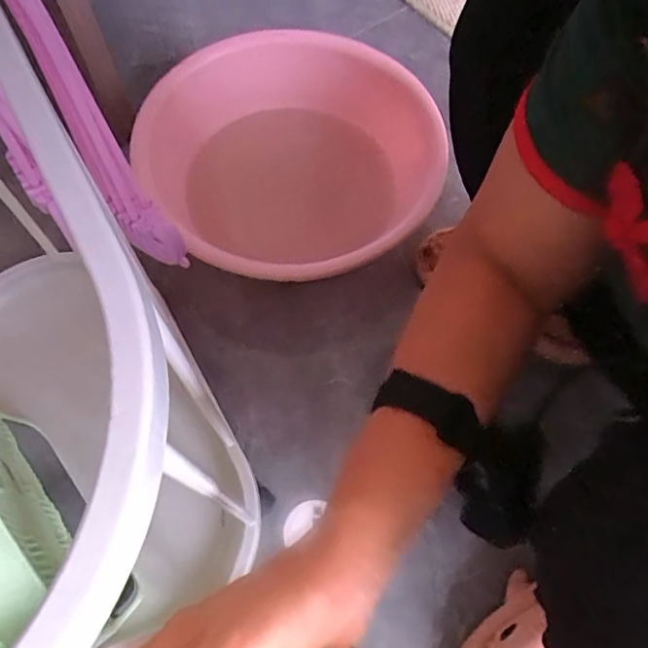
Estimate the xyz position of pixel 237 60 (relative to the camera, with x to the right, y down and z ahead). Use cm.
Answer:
(-11.6, -35.3, 74.1)

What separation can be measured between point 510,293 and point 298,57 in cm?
56.7

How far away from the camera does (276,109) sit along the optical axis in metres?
0.80

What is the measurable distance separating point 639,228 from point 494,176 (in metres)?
0.11

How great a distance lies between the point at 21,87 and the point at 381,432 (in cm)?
22.7

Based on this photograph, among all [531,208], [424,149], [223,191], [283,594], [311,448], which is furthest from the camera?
[223,191]

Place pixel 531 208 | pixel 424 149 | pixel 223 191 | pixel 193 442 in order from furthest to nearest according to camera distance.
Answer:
1. pixel 223 191
2. pixel 424 149
3. pixel 193 442
4. pixel 531 208

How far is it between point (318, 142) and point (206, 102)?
175 mm

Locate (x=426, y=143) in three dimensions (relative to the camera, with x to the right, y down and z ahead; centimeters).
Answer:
(13.5, -23.7, 72.6)

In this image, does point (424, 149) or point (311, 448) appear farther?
point (424, 149)

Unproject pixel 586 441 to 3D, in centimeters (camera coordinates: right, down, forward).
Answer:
(16.0, 7.2, 33.7)

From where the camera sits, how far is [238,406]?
649 mm

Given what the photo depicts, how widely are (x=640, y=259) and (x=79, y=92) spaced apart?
13.33 inches

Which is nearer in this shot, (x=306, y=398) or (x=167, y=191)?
(x=306, y=398)

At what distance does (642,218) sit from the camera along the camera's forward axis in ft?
0.76

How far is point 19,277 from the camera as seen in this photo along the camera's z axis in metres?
0.63

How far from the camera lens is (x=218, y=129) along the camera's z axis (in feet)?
2.56

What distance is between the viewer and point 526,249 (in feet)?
1.06

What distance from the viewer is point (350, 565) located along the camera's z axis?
0.25m

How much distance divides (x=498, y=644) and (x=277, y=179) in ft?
2.13

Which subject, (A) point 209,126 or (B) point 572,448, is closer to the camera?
(B) point 572,448

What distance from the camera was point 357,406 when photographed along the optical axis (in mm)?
635

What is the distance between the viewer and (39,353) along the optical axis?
0.62 meters
